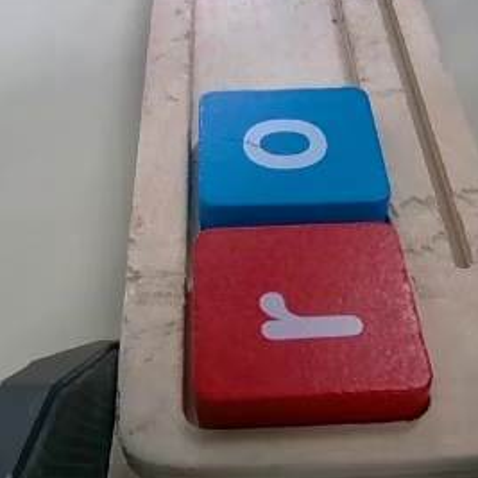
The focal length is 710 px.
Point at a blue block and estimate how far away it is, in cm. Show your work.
Location: (287, 158)
Edges: (199, 160), (379, 153)
Apparent size = √((379 - 199)² + (160 - 153)²) = 180 px
Actual size ≈ 3.0 cm
Distance from the camera = focal length · actual size / apparent size = 710 · 3.0 / 180 = 11.8 cm
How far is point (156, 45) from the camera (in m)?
0.148
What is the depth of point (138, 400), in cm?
9.3
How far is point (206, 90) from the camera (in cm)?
14.2
